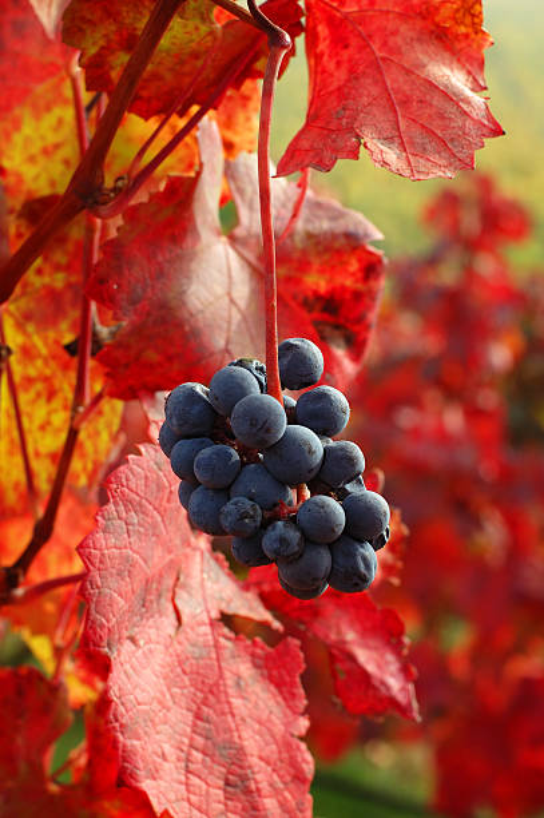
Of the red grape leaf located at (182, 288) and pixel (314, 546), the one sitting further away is the red grape leaf located at (182, 288).
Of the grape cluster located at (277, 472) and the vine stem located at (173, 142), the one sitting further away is the vine stem.
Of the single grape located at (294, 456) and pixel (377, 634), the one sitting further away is pixel (377, 634).
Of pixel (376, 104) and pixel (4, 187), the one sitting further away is pixel (4, 187).
